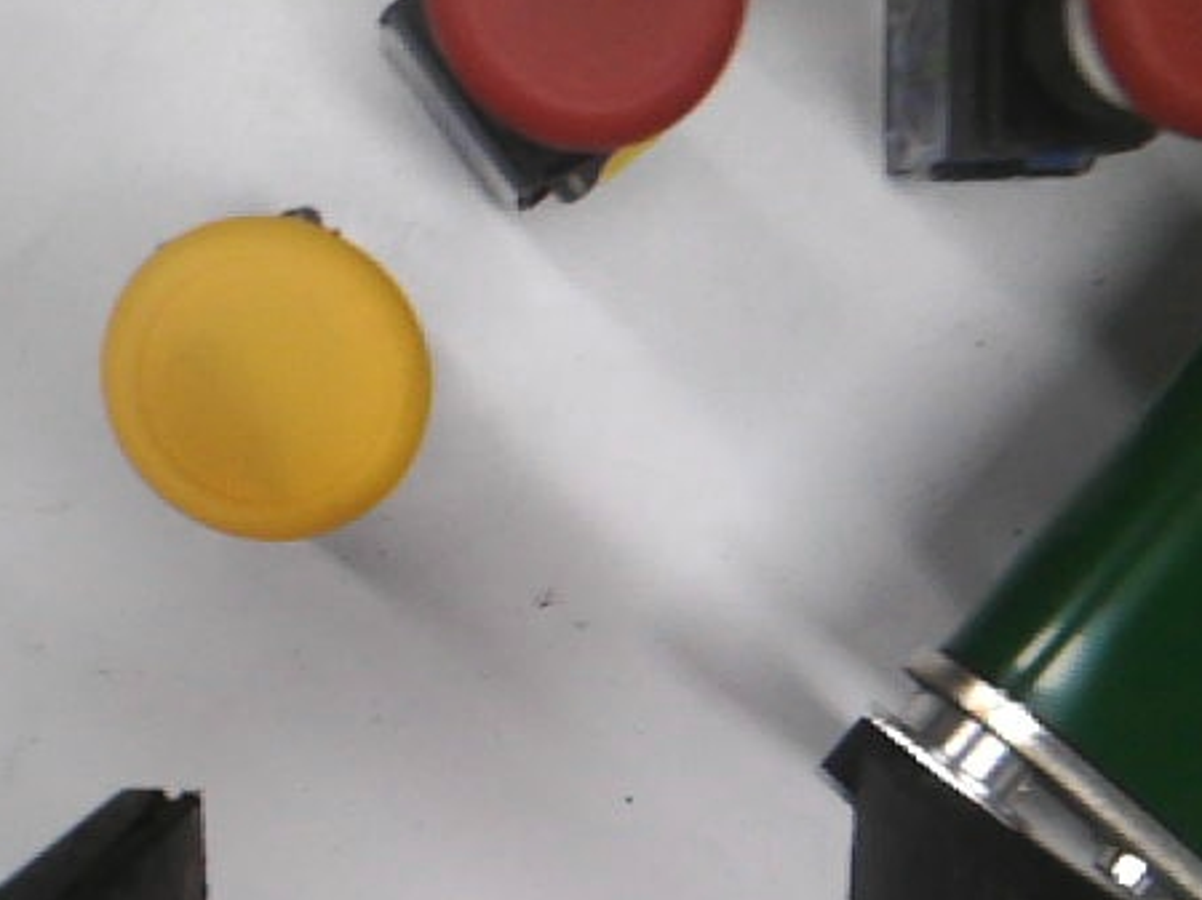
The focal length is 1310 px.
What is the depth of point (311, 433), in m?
0.15
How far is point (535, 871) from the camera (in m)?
0.25
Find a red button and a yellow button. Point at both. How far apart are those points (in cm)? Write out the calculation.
Red button: at (588, 68), depth ~ 15.3 cm
Yellow button: at (268, 361), depth ~ 15.3 cm
Difference across the image ~ 5.0 cm
Depth difference = 15.3 - 15.3 = 0.0 cm
Distance = sqrt(difference across the image**2 + depth difference**2) = sqrt(5.0**2 + 0.0**2) = 5.0 cm
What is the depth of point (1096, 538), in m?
0.18
